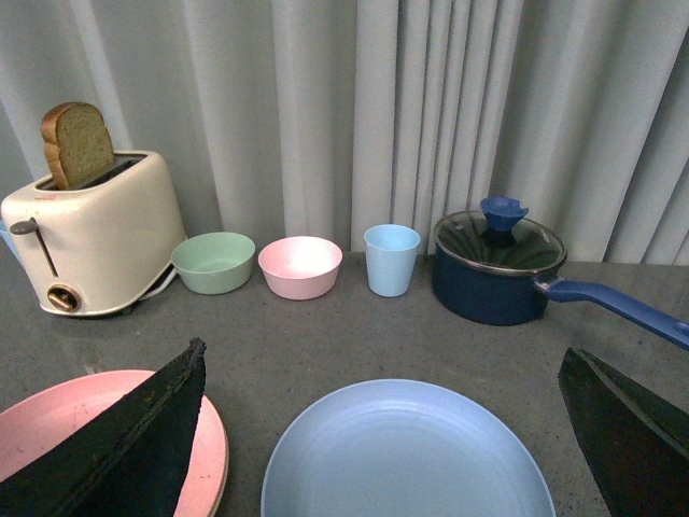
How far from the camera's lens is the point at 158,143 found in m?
0.66

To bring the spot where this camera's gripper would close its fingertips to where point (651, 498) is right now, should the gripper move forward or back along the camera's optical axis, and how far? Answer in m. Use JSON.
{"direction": "back", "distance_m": 0.026}

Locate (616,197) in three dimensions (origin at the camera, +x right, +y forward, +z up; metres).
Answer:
(0.392, 0.613, 0.095)

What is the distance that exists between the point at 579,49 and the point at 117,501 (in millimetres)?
631

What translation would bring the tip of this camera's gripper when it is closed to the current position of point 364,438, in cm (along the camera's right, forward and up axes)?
(1.0, 29.0, -13.7)

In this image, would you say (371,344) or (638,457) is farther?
(371,344)

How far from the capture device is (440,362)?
0.48m

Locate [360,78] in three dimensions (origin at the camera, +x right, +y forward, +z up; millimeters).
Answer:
(20, 552, 240)

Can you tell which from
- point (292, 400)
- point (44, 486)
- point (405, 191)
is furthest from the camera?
point (405, 191)

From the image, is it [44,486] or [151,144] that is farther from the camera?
[151,144]

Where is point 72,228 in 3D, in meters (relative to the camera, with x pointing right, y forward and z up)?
(-0.304, 0.475, 0.039)

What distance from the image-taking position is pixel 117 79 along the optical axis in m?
0.58

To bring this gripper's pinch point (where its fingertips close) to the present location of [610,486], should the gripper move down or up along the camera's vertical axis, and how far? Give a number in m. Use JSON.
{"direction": "down", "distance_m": 0.022}

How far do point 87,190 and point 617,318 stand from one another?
2.205ft

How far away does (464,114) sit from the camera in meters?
0.57

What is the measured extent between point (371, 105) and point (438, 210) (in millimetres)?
188

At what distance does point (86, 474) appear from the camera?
0.202 ft

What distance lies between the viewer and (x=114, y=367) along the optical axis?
477 millimetres

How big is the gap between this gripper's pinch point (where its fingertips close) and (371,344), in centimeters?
41.8

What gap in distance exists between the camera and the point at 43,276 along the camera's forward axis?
506 millimetres

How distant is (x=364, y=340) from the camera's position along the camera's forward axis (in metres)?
0.52

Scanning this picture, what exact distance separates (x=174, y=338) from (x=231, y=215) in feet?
0.78

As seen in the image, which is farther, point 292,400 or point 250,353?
point 250,353

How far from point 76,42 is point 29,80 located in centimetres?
8.5

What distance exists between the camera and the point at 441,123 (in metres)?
0.58

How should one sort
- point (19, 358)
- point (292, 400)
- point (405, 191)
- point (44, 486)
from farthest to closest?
point (405, 191)
point (19, 358)
point (292, 400)
point (44, 486)

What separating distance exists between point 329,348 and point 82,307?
12.15 inches
